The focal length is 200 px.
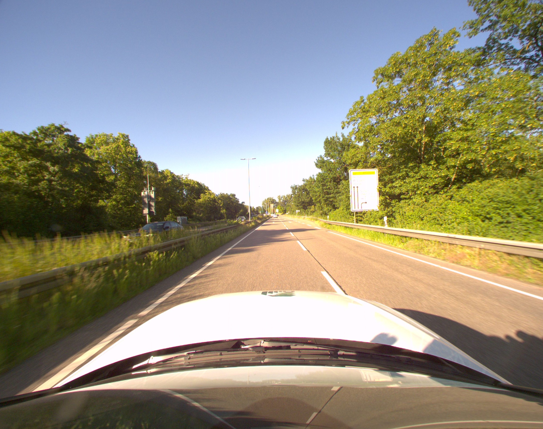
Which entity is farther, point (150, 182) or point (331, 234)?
point (150, 182)

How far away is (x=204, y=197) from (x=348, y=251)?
5512 cm

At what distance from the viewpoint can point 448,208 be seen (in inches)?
411

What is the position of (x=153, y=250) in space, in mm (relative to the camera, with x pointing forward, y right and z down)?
(5915, -3550, 1081)

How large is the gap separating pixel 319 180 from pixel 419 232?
28141 mm

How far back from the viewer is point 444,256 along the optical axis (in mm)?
6013

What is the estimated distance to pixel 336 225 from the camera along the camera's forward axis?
18409 mm

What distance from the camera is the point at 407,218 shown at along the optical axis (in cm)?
1307

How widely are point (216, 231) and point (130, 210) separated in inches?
875

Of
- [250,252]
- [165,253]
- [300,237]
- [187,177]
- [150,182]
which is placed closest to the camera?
[165,253]

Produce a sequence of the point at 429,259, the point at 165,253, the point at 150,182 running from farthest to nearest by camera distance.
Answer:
the point at 150,182 > the point at 429,259 > the point at 165,253

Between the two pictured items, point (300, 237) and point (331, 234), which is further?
point (331, 234)

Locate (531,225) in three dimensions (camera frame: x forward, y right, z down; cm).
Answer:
(619, 781, 36)

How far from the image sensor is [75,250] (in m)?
4.03

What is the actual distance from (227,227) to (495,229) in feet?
45.0

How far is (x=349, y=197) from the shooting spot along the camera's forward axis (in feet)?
51.7

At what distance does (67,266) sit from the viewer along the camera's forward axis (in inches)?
136

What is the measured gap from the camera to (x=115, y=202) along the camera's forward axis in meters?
27.7

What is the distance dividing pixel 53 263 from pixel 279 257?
5.45 meters

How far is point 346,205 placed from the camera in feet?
52.7

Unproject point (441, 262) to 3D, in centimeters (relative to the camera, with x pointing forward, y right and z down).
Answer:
(596, 487, 142)

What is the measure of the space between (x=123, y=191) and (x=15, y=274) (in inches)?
1215

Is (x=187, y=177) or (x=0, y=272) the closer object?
(x=0, y=272)
